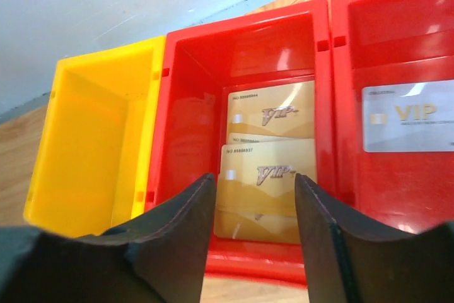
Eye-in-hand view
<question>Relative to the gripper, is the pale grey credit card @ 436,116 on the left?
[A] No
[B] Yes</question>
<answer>[A]</answer>
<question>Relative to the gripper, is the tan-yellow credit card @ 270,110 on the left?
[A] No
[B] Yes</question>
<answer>[A]</answer>
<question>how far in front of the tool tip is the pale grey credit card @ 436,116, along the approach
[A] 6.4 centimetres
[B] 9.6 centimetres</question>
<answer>[A]</answer>
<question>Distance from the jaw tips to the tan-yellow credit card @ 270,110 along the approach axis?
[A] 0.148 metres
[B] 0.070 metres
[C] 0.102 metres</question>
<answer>[C]</answer>
